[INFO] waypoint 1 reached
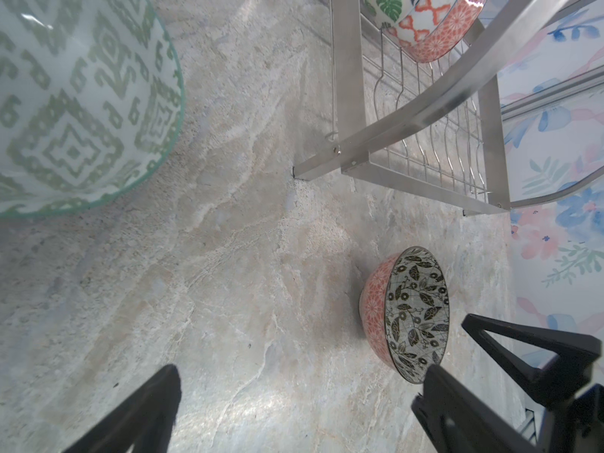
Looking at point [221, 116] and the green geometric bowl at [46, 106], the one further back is point [221, 116].
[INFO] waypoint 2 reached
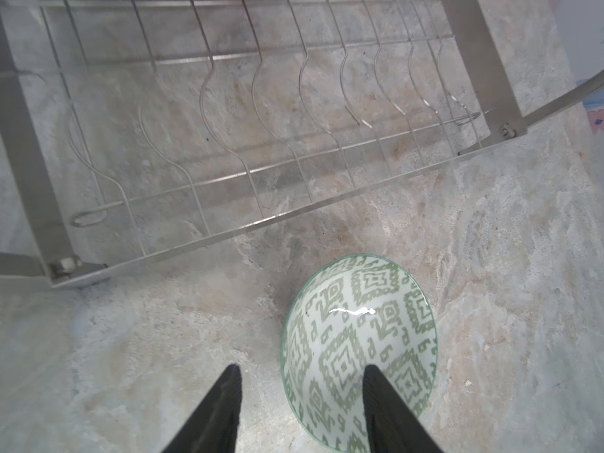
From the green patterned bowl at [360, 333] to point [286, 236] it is 10.1 cm.
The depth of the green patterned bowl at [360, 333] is 21.8 cm.
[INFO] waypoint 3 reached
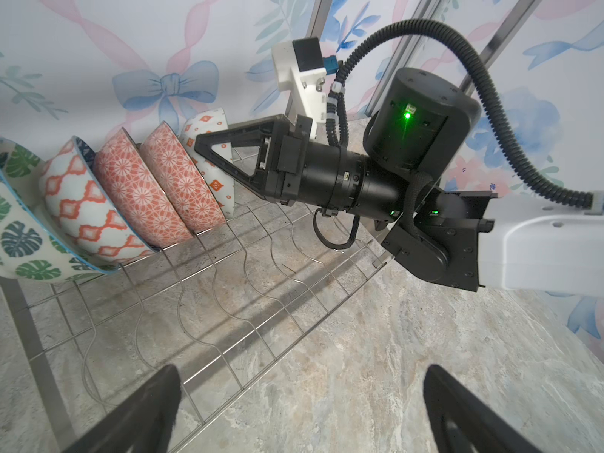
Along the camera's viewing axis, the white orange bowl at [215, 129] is 25.1 cm out.
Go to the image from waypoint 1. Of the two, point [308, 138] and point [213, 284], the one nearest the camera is point [213, 284].
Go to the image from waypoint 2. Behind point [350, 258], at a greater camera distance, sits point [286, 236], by 4.3 cm.
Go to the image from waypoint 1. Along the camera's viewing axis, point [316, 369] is 22.9 cm out.
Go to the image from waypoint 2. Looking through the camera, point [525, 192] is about 32.7 cm away.
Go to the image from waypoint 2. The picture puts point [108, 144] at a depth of 19.4 cm.
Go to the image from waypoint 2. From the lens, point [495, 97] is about 24.9 cm away.
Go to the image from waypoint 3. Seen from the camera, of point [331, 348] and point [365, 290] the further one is point [365, 290].
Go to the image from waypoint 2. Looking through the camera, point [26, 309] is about 16.4 cm away.
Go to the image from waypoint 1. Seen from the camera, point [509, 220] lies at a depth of 63.3 cm.
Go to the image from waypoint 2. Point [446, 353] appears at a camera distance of 25.3 cm.
